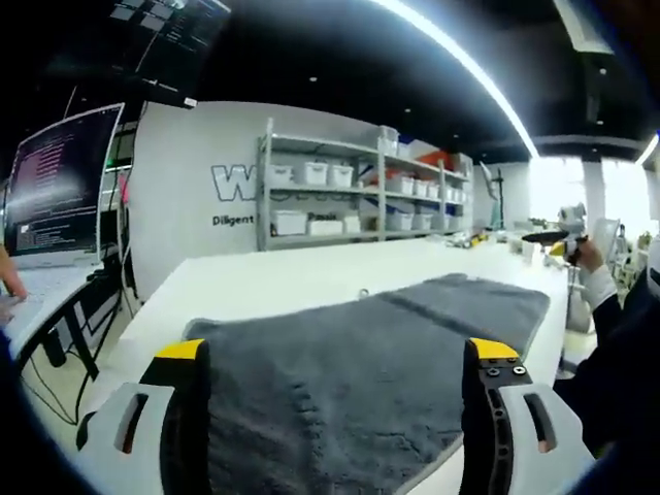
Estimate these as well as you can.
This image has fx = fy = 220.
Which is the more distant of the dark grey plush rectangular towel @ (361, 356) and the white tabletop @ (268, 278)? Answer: the white tabletop
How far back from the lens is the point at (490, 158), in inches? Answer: 163.5in
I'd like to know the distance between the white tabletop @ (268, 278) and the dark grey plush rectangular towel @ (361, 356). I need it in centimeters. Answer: 43.1cm
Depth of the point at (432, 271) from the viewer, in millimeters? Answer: 661mm
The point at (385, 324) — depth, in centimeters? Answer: 33.6cm
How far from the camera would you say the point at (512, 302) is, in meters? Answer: 0.350m
